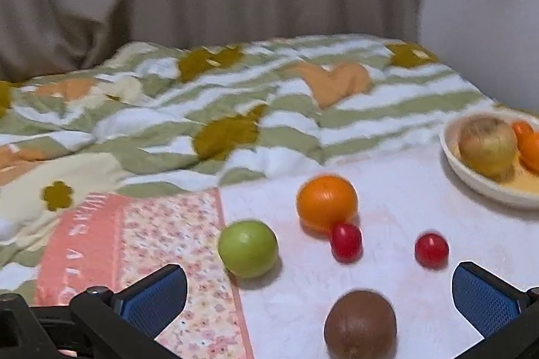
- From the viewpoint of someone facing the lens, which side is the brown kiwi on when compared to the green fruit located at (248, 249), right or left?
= left
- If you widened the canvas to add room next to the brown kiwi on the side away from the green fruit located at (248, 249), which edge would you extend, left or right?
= right
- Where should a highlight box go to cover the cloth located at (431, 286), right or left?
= right
